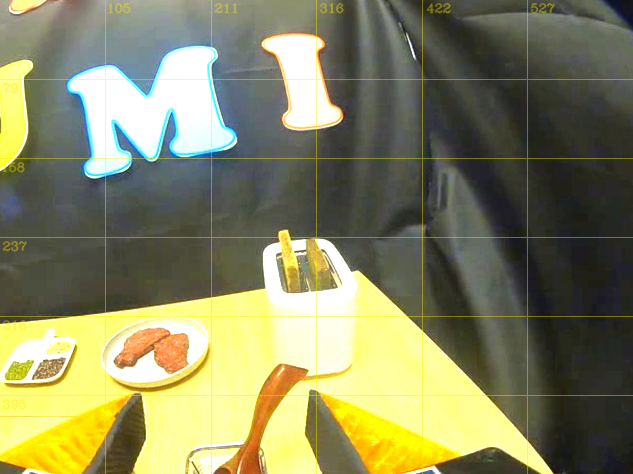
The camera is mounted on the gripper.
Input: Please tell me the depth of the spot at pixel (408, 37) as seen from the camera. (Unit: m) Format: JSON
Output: {"answer_m": 0.82}
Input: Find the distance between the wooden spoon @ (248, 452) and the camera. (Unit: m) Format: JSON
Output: {"answer_m": 0.23}
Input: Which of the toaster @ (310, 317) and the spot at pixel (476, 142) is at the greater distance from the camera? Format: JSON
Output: {"answer": "spot at pixel (476, 142)"}
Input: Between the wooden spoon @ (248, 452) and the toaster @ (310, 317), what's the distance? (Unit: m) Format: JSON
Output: {"answer_m": 0.22}
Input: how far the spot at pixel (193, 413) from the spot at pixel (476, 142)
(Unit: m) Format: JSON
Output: {"answer_m": 0.90}
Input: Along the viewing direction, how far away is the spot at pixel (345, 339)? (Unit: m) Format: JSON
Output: {"answer_m": 0.46}
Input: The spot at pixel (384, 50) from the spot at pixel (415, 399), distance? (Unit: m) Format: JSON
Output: {"answer_m": 0.97}
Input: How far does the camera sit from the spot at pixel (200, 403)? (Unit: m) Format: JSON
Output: {"answer_m": 0.41}
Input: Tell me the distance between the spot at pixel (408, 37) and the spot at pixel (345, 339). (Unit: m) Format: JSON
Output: {"answer_m": 0.96}
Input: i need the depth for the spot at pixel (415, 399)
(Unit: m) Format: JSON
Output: {"answer_m": 0.41}
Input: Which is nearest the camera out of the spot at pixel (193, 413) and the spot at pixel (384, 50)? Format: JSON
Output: {"answer": "spot at pixel (193, 413)"}
